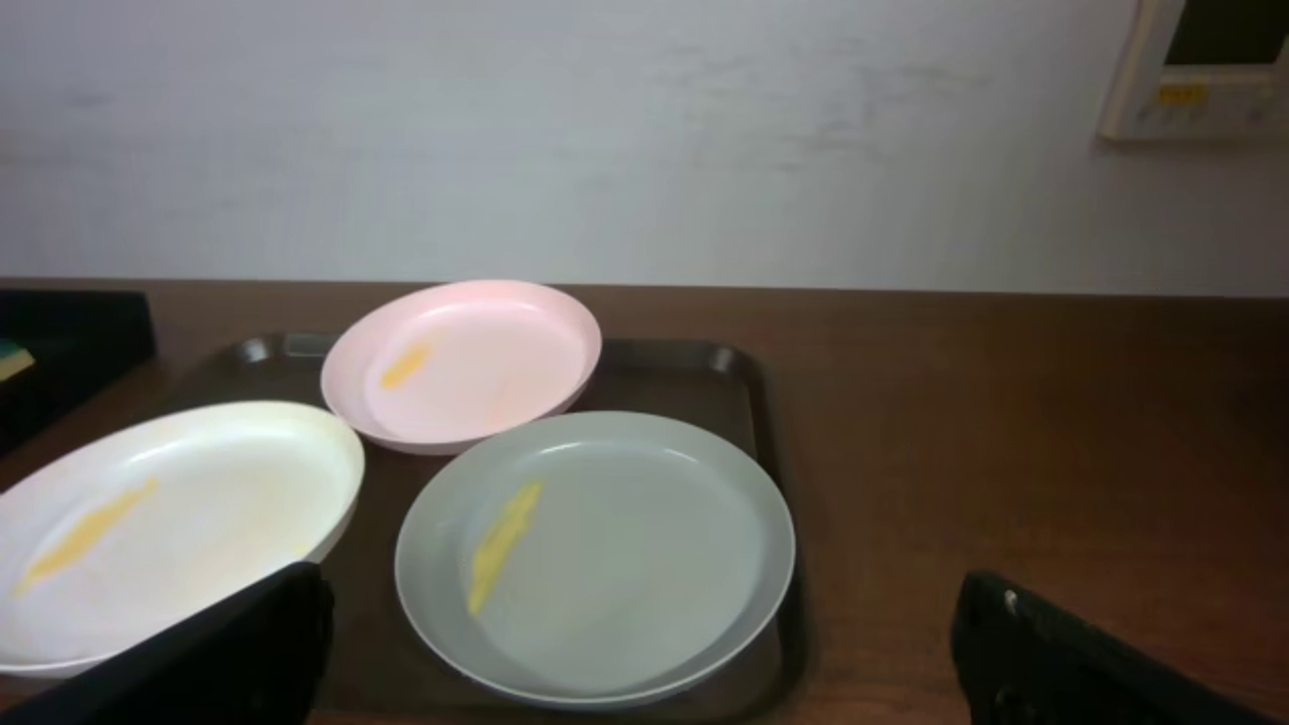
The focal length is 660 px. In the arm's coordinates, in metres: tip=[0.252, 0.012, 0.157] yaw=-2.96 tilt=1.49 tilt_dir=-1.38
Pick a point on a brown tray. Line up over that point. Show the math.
Brown tray: at (687, 381)
Where the gripper would land: below the picture
Offset right in the picture ~ 0.029 m
Offset up in the picture ~ 0.338 m
Picture right, in the arm's axes = (cos(yaw), sin(yaw)) = (cos(-2.96), sin(-2.96)) = (-0.984, -0.181)
Picture up, in the arm's axes = (-sin(yaw), cos(yaw)) = (0.181, -0.984)
Move = offset right * picture right + offset up * picture up = 0.029 * (-0.984, -0.181) + 0.338 * (0.181, -0.984) = (0.033, -0.338) m
Target = tip + move = (0.252, 0.012) + (0.033, -0.338) = (0.285, -0.326) m
Length of the move = sqrt(0.033**2 + (-0.338)**2) = 0.340 m
Already lined up (within 0.02 m)? 0.340 >= 0.02, so no
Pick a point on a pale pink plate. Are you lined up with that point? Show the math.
Pale pink plate: at (468, 361)
Where the gripper would land: below the picture
Offset right in the picture ~ -0.130 m
Offset up in the picture ~ 0.347 m
Picture right, in the arm's axes = (cos(yaw), sin(yaw)) = (cos(-2.96), sin(-2.96)) = (-0.984, -0.181)
Picture up, in the arm's axes = (-sin(yaw), cos(yaw)) = (0.181, -0.984)
Move = offset right * picture right + offset up * picture up = -0.130 * (-0.984, -0.181) + 0.347 * (0.181, -0.984) = (0.191, -0.318) m
Target = tip + move = (0.252, 0.012) + (0.191, -0.318) = (0.443, -0.306) m
Length of the move = sqrt(0.191**2 + (-0.318)**2) = 0.371 m
Lined up (within 0.02 m)? 0.371 >= 0.02, so no
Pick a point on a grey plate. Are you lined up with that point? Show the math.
Grey plate: at (641, 585)
Where the gripper would land: below the picture
Offset right in the picture ~ -0.004 m
Offset up in the picture ~ 0.152 m
Picture right, in the arm's axes = (cos(yaw), sin(yaw)) = (cos(-2.96), sin(-2.96)) = (-0.984, -0.181)
Picture up, in the arm's axes = (-sin(yaw), cos(yaw)) = (0.181, -0.984)
Move = offset right * picture right + offset up * picture up = -0.004 * (-0.984, -0.181) + 0.152 * (0.181, -0.984) = (0.031, -0.149) m
Target = tip + move = (0.252, 0.012) + (0.031, -0.149) = (0.283, -0.137) m
Length of the move = sqrt(0.031**2 + (-0.149)**2) = 0.152 m
Lined up (within 0.02 m)? 0.152 >= 0.02, so no
